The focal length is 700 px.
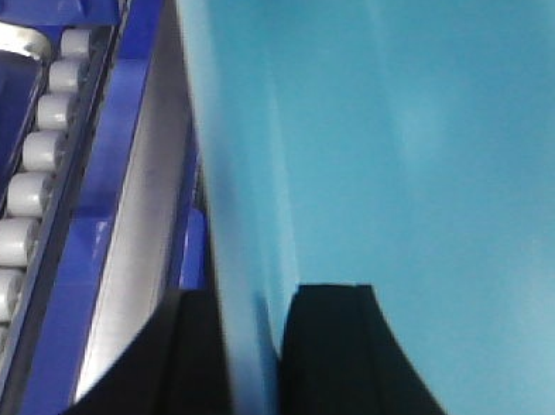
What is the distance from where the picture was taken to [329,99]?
211mm

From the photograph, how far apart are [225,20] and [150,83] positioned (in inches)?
11.08

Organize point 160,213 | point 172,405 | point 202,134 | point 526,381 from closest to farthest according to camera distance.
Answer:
point 172,405, point 202,134, point 526,381, point 160,213

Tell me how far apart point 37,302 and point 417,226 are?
298 mm

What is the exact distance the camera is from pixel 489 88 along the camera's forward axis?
20.8 cm

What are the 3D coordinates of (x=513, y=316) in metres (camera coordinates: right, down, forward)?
(0.064, 0.030, 0.200)

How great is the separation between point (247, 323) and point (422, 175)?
0.129 metres

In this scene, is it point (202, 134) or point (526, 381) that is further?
point (526, 381)

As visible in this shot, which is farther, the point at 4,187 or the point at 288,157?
the point at 4,187

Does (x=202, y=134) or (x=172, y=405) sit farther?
(x=202, y=134)

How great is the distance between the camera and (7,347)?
1.331 ft

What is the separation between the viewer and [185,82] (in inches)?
18.82

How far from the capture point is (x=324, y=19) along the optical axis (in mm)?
214

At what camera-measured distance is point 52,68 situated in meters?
0.502

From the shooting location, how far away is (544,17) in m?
0.208

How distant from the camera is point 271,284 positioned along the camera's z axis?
167mm

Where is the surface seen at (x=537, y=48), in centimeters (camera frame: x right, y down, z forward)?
(7.7, -4.7, 20.8)

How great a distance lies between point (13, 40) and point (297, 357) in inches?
18.76

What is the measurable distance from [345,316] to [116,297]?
11.71 inches

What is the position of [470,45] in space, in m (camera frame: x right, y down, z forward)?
(0.058, -0.048, 0.209)

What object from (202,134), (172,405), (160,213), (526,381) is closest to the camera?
(172,405)

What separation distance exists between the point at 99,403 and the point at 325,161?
138 mm

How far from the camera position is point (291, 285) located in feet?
0.660
